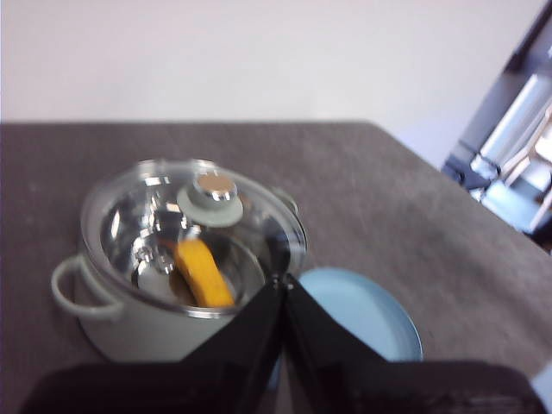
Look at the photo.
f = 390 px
Would nudging the lid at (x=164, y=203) a little to the right in the camera's view make the gap between the lid and the gripper larger or smaller?
Answer:
smaller
If this photo were flipped top-to-bottom, on which side would the lid appear, right or left?
Answer:
left
